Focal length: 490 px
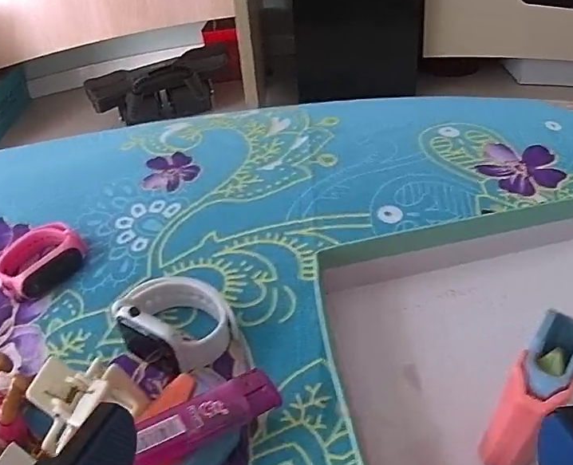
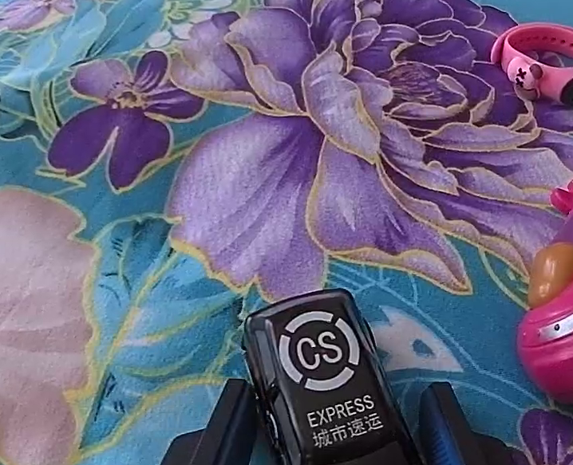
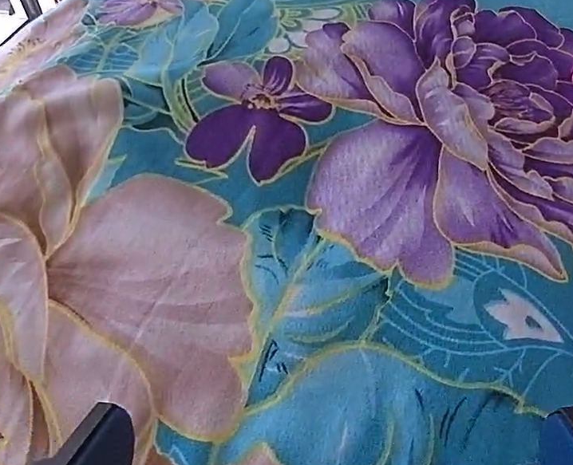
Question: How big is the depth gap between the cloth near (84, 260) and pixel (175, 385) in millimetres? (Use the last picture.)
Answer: by 32 millimetres

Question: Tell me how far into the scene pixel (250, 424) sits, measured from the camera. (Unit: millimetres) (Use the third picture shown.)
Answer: I'd estimate 142 millimetres.

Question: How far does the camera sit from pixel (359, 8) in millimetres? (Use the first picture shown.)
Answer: I'd estimate 1113 millimetres.

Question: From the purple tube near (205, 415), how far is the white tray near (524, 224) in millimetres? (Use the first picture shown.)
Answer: Looks like 192 millimetres.

